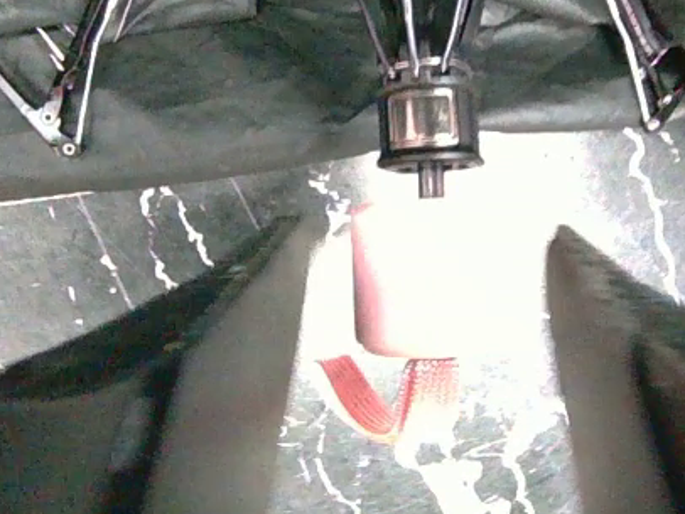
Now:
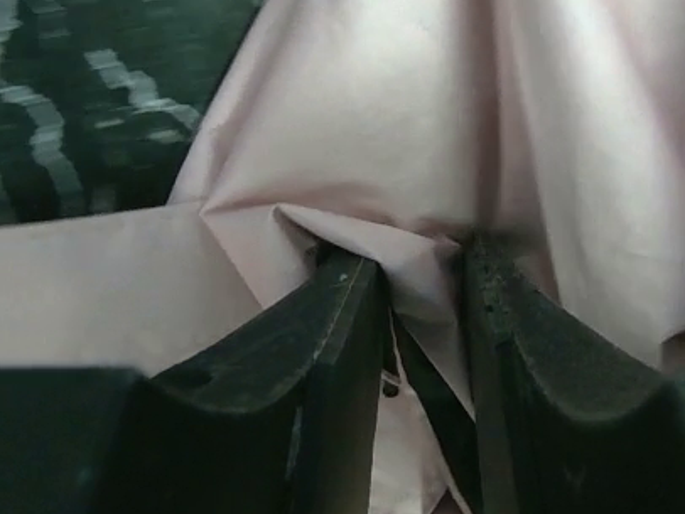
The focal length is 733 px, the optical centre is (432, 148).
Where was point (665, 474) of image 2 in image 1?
on the gripper
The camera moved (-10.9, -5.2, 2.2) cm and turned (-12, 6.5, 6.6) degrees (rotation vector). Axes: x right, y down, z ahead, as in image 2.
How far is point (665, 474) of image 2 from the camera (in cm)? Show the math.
Match in image 1: it moves with the camera, so can't triangulate
Depth ≈ 3.6 cm
